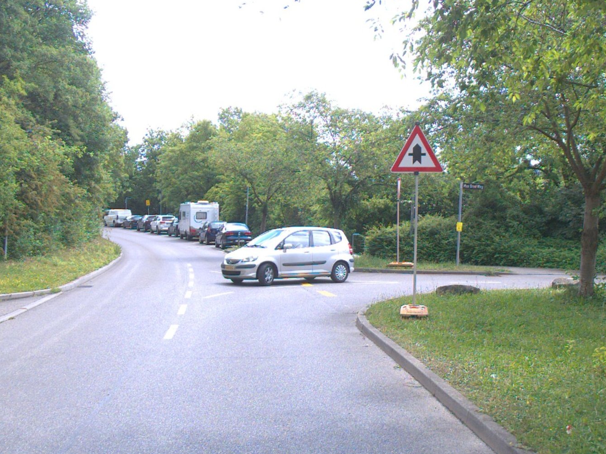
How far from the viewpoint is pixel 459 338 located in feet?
31.3

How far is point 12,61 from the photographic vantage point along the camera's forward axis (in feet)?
80.9

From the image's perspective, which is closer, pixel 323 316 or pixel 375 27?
pixel 375 27

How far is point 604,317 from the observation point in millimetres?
11969

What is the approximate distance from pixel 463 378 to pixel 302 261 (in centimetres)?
1302

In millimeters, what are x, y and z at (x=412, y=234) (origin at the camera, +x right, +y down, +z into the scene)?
(4536, 310, 30402)

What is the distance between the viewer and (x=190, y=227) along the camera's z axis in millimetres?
55511

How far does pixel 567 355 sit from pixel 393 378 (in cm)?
207

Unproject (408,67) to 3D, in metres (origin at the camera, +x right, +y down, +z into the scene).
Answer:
(1.07, -1.54, 7.40)

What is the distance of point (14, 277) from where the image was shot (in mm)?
17112

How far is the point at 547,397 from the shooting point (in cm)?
599

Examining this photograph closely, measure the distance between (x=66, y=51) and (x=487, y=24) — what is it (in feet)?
64.1

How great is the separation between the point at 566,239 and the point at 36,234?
18951 millimetres

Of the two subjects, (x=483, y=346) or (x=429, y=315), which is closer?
(x=483, y=346)

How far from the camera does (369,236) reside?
32.0 meters

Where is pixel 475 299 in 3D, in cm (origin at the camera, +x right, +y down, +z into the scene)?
(302, 121, 1284)

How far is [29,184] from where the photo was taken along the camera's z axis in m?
20.8

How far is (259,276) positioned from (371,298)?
4210 mm

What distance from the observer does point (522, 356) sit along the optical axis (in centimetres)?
812

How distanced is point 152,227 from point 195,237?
16576 mm

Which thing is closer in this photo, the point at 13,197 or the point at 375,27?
the point at 375,27

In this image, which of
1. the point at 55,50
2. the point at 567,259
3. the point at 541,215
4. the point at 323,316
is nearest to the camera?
the point at 323,316

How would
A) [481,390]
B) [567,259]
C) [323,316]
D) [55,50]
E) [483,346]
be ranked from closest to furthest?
[481,390], [483,346], [323,316], [55,50], [567,259]
